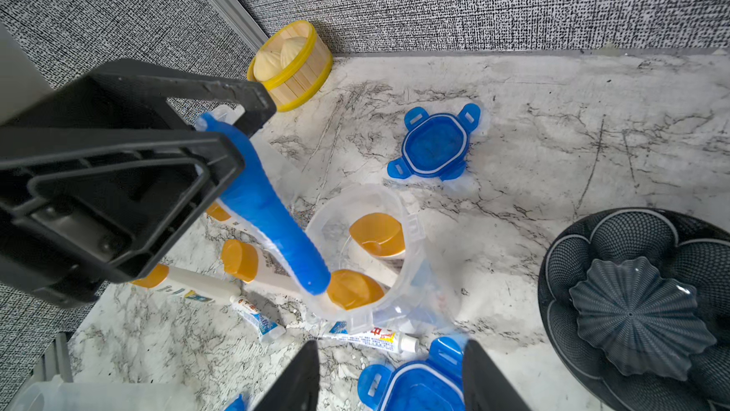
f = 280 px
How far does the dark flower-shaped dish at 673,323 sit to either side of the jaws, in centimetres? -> Right: 18.4 cm
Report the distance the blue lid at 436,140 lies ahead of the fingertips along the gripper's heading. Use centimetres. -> 28.9 cm
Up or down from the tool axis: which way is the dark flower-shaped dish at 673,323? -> Down
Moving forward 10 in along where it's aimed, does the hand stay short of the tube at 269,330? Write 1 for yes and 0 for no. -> 0
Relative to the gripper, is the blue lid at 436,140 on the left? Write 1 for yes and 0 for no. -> 0
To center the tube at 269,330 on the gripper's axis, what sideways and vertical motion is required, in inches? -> Left: 5.7 in; down: 7.4 in
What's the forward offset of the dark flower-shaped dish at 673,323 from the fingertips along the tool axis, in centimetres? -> 6.9 cm
